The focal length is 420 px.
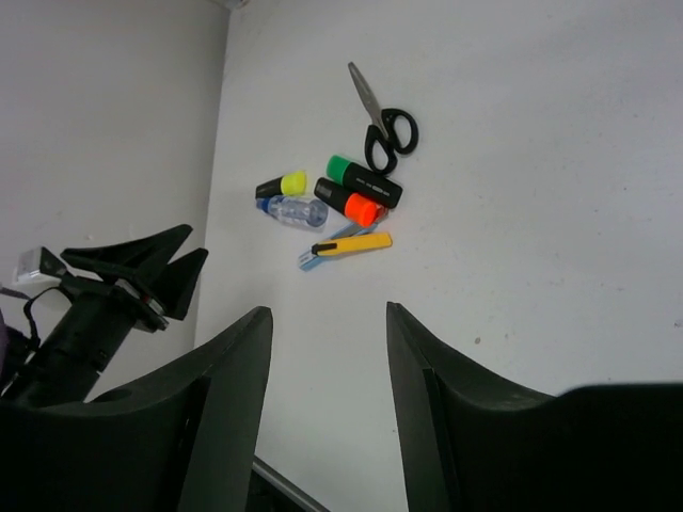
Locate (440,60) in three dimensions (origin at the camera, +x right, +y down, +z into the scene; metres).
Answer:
(0.088, -0.181, 0.382)

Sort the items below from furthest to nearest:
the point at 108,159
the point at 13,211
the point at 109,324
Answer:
the point at 108,159 > the point at 13,211 > the point at 109,324

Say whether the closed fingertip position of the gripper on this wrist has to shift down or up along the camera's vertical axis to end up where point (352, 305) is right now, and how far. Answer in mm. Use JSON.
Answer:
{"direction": "down", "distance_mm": 29}

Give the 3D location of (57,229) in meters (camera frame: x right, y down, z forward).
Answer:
(-0.424, -0.043, 0.618)

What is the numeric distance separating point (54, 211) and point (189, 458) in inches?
26.96

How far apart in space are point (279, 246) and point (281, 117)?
180 mm

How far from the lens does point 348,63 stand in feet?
1.56

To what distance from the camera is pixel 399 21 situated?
0.42m

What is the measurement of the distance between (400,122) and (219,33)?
1.830 feet

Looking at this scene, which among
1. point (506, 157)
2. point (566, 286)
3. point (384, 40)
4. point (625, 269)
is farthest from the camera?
point (384, 40)

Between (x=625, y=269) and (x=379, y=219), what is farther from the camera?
(x=379, y=219)

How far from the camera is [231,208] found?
65.9 cm

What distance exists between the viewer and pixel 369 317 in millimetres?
417

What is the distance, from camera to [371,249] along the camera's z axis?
1.369 feet

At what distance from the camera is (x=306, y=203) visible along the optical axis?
49.5 centimetres

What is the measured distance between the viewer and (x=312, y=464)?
0.46m

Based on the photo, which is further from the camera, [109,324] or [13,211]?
[13,211]

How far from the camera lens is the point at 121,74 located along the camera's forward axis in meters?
0.68

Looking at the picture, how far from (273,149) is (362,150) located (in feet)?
0.60

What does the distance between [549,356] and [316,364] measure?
25.5 centimetres

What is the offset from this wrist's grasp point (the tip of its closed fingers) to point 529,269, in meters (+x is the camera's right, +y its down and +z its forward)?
(0.140, -0.012, 0.155)

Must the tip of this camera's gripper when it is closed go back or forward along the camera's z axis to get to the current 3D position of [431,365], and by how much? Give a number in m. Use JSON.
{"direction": "back", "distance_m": 0.060}

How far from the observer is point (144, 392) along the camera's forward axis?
0.07 m

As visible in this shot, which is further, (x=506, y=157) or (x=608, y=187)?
(x=506, y=157)

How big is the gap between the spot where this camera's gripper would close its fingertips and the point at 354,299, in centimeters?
28.7

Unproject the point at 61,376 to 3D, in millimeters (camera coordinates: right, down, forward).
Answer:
(-234, 97, 346)

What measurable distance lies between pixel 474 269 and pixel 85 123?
62.6cm
